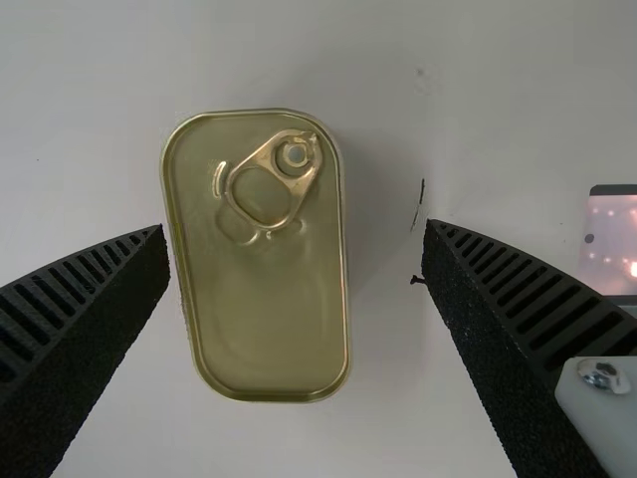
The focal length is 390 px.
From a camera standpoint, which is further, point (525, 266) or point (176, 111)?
point (176, 111)

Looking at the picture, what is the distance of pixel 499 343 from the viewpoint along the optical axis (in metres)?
0.08

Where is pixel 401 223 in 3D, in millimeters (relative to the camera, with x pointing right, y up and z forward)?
(36, 7, 173)

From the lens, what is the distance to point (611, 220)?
0.546ft

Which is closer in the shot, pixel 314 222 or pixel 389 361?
pixel 314 222

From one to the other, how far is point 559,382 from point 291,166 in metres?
0.09

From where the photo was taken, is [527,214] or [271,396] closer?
[271,396]

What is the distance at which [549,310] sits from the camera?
0.08 metres

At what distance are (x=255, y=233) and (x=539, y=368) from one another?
8.9 cm

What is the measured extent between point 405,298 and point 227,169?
10.3 cm

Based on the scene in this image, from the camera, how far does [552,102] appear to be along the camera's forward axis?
0.509 feet

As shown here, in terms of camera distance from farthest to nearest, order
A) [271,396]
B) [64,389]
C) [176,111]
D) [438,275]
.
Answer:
1. [176,111]
2. [271,396]
3. [438,275]
4. [64,389]

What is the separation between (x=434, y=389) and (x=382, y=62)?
15.4 cm

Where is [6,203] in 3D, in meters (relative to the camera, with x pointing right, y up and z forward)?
(-0.148, 0.016, 0.182)

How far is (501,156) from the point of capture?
0.531 ft

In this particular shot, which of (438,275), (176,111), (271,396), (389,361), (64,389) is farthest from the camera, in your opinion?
(389,361)

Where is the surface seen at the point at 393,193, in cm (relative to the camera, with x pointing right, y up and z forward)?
(3.2, 1.9, 16.9)

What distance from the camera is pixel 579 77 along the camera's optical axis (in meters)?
0.15

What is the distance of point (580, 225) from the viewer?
167mm

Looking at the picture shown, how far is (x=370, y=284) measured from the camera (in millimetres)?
181

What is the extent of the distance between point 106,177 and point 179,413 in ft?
0.42

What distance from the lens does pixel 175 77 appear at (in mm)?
162

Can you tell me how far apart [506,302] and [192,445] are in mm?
197
